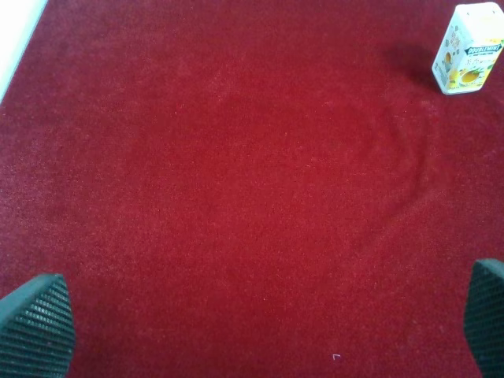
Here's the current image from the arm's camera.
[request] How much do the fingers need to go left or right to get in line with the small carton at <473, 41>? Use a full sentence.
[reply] Laterally, the small carton at <473, 41> lies away from the gripper tips by 0.197 m to the right.
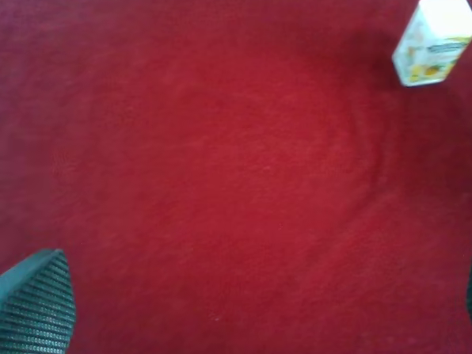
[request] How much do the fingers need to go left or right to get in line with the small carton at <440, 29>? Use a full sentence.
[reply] Laterally, the small carton at <440, 29> lies away from the gripper tips by 0.161 m to the right.
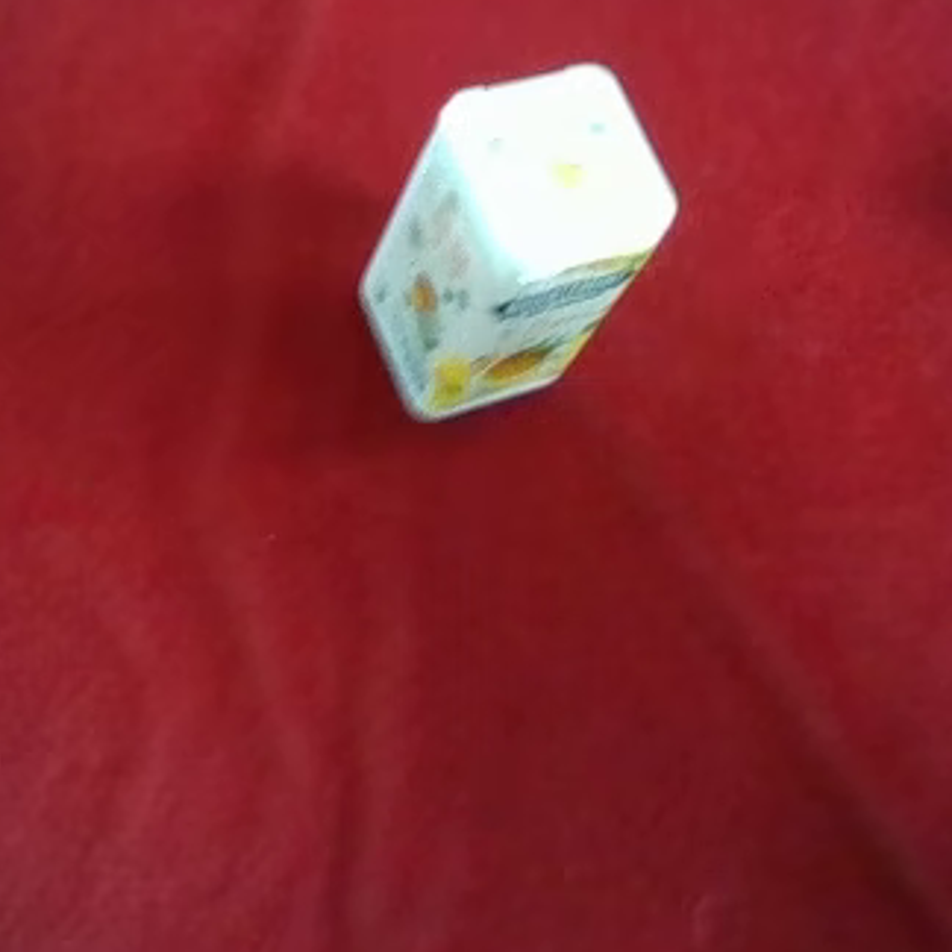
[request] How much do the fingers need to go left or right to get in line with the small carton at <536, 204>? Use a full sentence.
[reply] Laterally, the small carton at <536, 204> lies away from the gripper tips by 0.031 m to the right.
